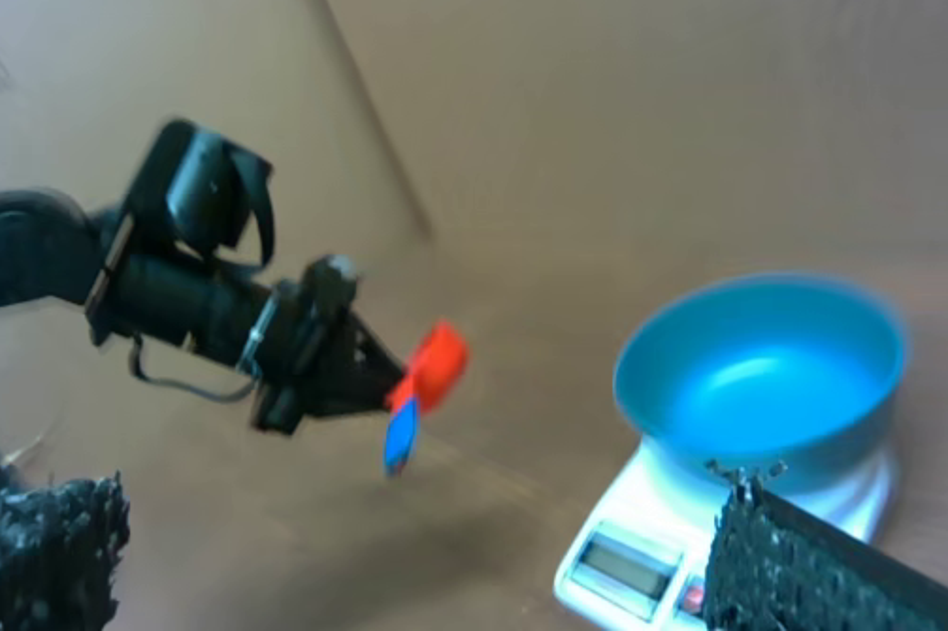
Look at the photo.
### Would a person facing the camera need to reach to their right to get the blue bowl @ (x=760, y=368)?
no

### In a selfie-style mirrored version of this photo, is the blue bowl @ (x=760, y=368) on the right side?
no

